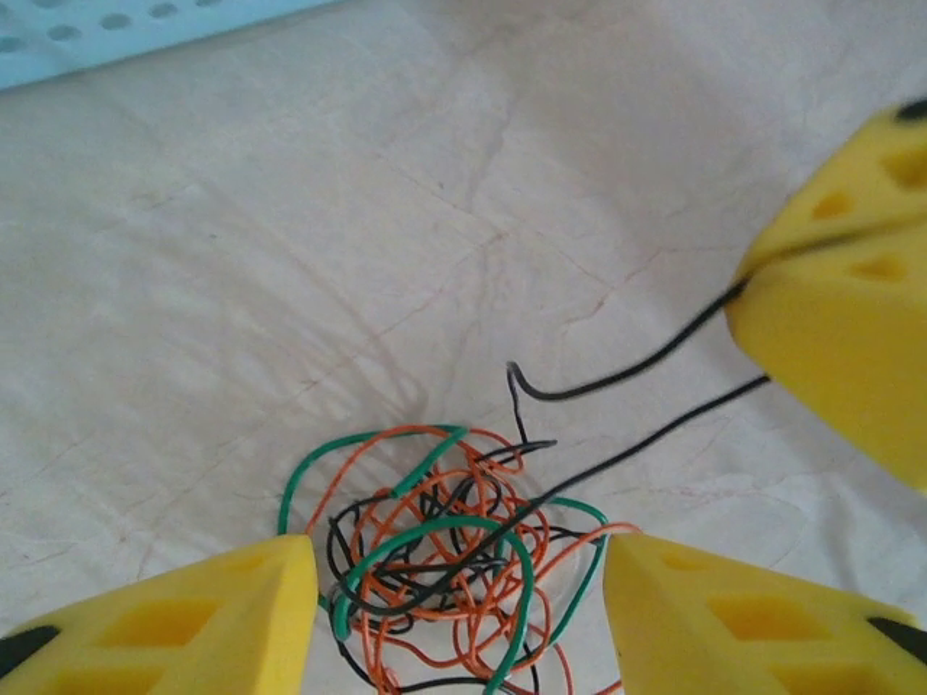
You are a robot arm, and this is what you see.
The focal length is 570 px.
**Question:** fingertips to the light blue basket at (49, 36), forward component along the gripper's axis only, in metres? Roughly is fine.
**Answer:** Approx. 0.12 metres.

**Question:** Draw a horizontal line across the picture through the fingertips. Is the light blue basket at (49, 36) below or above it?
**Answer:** The light blue basket at (49, 36) appears above the fingertips in the picture.

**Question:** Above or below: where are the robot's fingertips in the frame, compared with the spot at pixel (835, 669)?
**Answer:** In the frame, the robot's fingertips are above the spot at pixel (835, 669).

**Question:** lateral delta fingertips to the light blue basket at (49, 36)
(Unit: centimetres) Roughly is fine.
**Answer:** Approximately 12 centimetres left.

